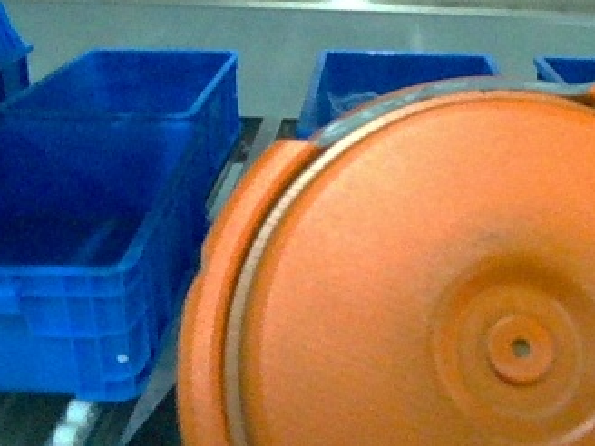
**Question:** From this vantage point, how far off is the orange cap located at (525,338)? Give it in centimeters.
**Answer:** About 7.8 centimeters from the camera.

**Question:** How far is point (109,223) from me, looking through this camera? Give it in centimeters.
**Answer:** Depth: 111.2 centimeters.

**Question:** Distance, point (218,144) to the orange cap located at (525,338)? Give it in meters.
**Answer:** Somewhere around 1.184 meters.

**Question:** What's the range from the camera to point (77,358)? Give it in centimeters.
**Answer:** The camera is 76.4 centimeters from point (77,358).

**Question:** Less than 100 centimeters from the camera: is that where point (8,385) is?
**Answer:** Yes

